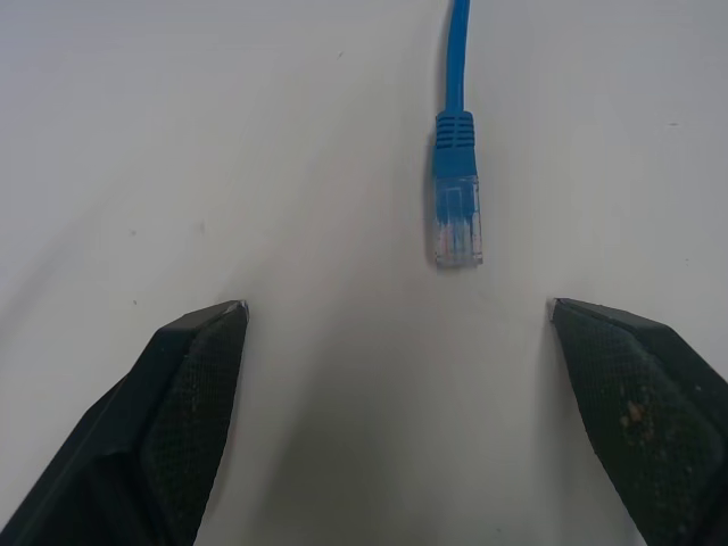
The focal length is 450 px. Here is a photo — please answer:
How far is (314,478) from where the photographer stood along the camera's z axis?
93mm

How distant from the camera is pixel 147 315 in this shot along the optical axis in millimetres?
108

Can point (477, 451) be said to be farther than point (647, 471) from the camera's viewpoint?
Yes

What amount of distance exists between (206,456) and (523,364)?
6.7 centimetres

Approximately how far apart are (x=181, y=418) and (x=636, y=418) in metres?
0.071

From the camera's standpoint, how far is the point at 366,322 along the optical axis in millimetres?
103

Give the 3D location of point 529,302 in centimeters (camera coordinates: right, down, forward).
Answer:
(3.8, 0.6, 10.3)

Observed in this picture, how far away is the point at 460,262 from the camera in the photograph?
0.104m

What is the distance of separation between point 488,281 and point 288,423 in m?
0.055

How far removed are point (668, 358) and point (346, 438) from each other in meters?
0.061

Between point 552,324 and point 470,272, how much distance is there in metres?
0.022

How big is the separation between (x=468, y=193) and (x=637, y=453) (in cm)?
6.1

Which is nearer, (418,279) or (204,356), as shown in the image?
(204,356)

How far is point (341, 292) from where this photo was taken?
0.106 metres

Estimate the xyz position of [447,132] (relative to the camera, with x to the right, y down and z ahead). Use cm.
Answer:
(2.0, -3.4, 10.8)

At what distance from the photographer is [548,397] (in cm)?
9.7

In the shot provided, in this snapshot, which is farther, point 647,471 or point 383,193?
point 383,193

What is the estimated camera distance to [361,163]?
0.381ft

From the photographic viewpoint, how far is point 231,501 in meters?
0.092

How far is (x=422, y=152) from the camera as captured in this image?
116 mm

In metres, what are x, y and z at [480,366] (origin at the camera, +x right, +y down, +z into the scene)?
(0.026, 0.020, 0.099)
